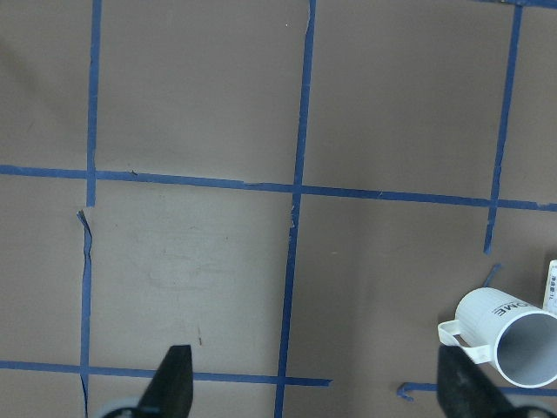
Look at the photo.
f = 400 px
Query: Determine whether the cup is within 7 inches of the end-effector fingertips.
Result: no
